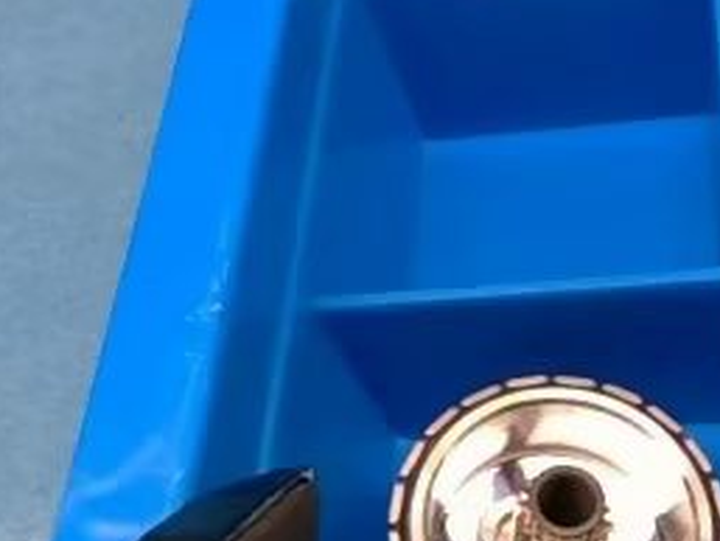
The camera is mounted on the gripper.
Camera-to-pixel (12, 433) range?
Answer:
Approximately 0.189 metres.
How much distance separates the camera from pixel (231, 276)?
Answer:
Looks like 0.126 metres.
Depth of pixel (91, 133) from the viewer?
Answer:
Somewhere near 0.225 metres.
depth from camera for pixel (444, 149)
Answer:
Its depth is about 0.202 metres.
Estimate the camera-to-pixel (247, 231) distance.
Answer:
Looks like 0.131 metres.
